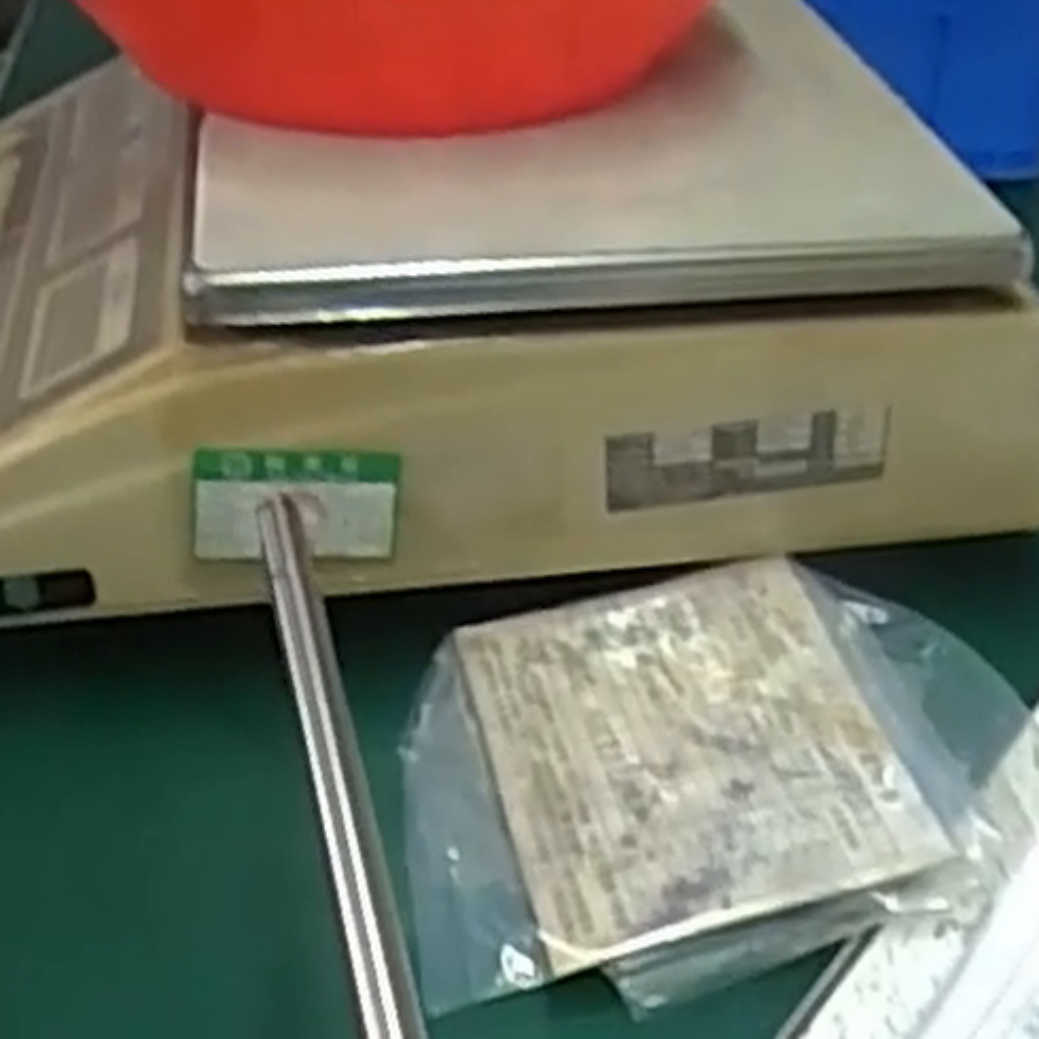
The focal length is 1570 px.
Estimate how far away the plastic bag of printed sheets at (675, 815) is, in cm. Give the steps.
Endpoints: (404, 857), (1024, 710)
Physical span ≈ 15.0 cm
Span in pixels = sqrt((1024 - 404)^2 + (857 - 710)^2) = 637 px
Distance = focal length * physical span / span in pixels = 1570 * 15.0 / 637 = 37.0 cm
